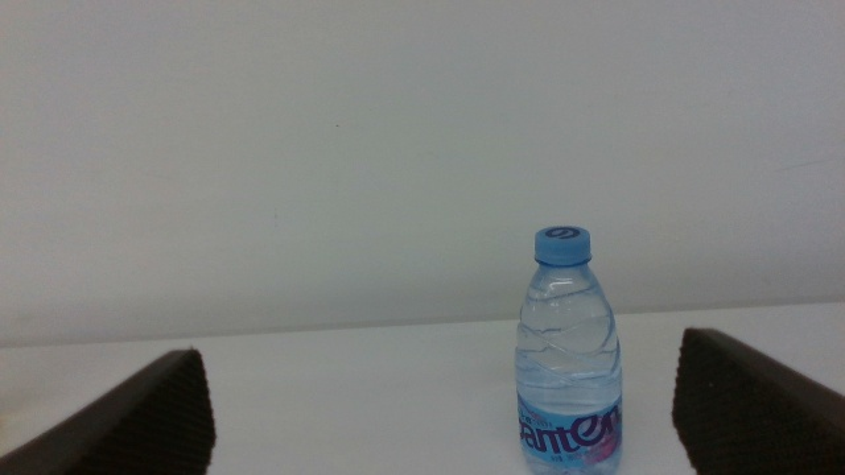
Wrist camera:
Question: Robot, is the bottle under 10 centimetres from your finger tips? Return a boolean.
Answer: False

